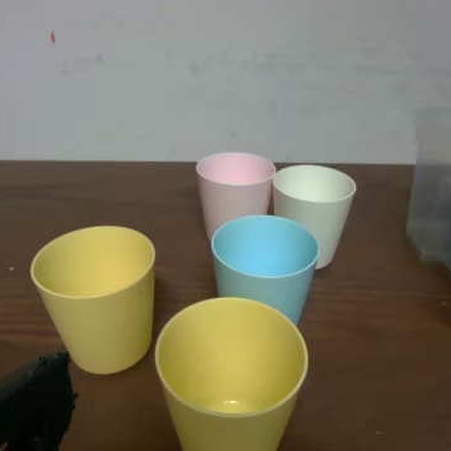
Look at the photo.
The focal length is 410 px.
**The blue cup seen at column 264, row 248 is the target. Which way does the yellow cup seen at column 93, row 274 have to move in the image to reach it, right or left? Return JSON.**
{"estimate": "right"}

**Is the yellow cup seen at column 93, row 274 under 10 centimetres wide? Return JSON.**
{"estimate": true}

